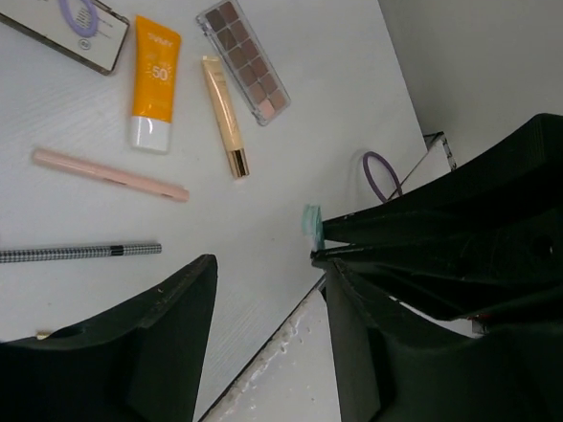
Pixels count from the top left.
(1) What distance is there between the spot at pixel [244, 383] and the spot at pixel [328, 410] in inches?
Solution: The straight-line distance between the spot at pixel [244, 383] and the spot at pixel [328, 410] is 6.4 inches.
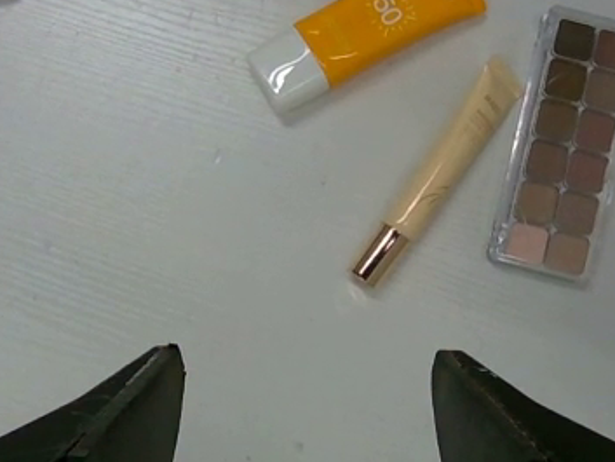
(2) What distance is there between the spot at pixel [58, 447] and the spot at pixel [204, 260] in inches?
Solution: The straight-line distance between the spot at pixel [58, 447] and the spot at pixel [204, 260] is 9.7 inches.
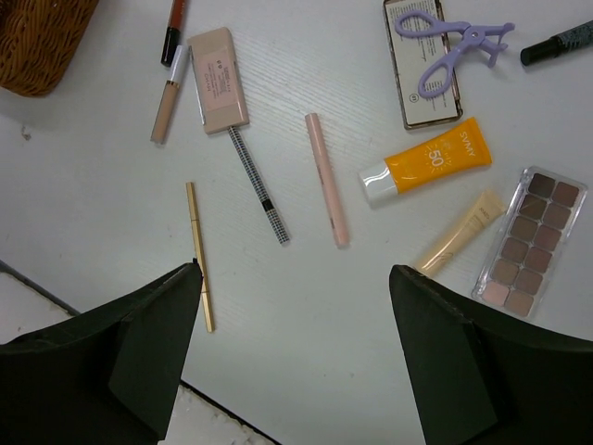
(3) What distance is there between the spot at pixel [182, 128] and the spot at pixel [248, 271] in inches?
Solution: The straight-line distance between the spot at pixel [182, 128] and the spot at pixel [248, 271] is 6.5 inches.
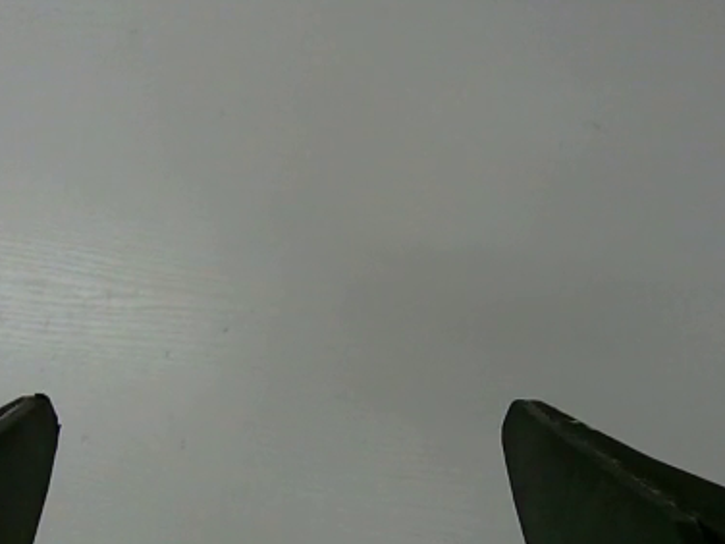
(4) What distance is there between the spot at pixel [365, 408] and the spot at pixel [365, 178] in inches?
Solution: The straight-line distance between the spot at pixel [365, 408] and the spot at pixel [365, 178] is 5.5 inches.
